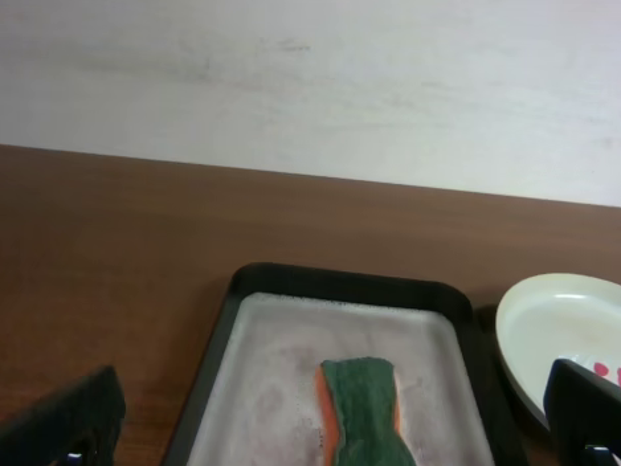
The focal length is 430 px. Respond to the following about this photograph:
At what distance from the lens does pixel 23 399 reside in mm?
278

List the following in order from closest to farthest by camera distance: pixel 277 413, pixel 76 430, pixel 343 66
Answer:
pixel 76 430, pixel 277 413, pixel 343 66

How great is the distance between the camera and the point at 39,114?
60.2 cm

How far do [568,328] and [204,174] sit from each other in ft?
1.537

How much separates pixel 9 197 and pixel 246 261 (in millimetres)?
288

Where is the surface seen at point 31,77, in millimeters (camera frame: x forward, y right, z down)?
(577, -362, -202)

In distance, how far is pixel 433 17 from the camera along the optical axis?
0.518 meters

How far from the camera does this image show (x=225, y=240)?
45.9 centimetres

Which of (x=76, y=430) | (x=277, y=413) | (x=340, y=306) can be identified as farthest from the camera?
(x=340, y=306)

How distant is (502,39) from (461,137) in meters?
0.132

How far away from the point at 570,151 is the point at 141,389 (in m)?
0.618

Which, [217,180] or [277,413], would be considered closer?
[277,413]

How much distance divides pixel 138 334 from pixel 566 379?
1.022ft

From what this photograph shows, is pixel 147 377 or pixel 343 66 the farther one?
pixel 343 66

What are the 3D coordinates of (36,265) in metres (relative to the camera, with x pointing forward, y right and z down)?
(0.396, -0.244, 0.029)

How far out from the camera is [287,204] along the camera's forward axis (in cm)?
54.0

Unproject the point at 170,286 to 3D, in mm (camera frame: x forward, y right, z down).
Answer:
(384, -122, 47)

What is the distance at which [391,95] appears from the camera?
0.568 meters

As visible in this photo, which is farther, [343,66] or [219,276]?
[343,66]

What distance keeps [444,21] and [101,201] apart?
0.463 meters

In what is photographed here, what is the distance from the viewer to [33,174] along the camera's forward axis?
552 mm

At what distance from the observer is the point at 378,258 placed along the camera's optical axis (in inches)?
17.77

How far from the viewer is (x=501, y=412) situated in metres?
0.258
